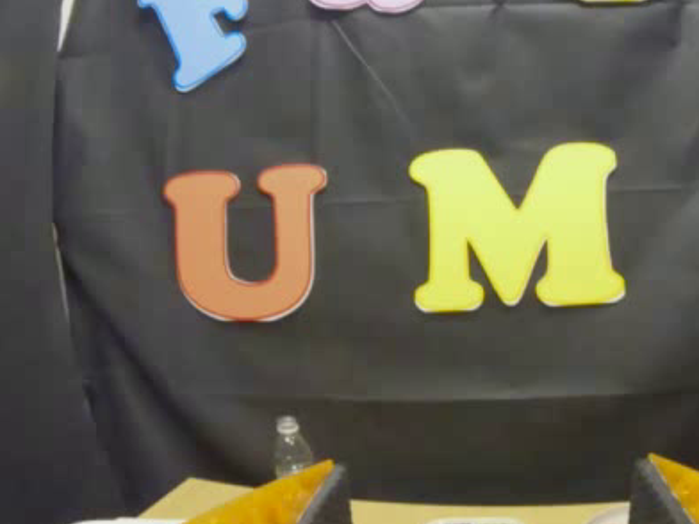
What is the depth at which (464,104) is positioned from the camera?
0.981 meters

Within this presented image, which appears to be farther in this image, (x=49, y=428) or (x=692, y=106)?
(x=49, y=428)

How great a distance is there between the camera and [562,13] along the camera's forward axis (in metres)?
0.927

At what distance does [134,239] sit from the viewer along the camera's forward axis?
43.21 inches

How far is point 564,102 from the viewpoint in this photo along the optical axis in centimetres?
93.6

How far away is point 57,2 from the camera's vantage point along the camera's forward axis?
0.997 meters

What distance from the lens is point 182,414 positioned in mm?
1100

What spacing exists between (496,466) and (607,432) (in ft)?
0.695

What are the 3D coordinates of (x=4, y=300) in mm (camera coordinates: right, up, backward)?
(-697, -87, -981)

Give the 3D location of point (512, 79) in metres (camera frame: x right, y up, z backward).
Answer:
(0.283, 0.378, -0.958)

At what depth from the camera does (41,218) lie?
1010mm

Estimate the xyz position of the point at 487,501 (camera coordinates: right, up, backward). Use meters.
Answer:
(0.232, -0.508, -0.954)

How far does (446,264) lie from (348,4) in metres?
0.605

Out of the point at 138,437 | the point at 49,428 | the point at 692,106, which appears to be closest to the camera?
the point at 692,106

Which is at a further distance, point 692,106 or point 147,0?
point 147,0

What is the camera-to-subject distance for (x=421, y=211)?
1001 millimetres

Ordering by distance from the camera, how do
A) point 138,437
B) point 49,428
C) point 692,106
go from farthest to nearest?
point 138,437, point 49,428, point 692,106

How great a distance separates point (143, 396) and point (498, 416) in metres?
0.722

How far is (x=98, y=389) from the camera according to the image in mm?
1153

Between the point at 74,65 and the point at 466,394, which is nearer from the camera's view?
the point at 466,394

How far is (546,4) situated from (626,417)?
890 mm

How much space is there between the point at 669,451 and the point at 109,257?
3.796 ft

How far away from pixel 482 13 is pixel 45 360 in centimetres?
113.4
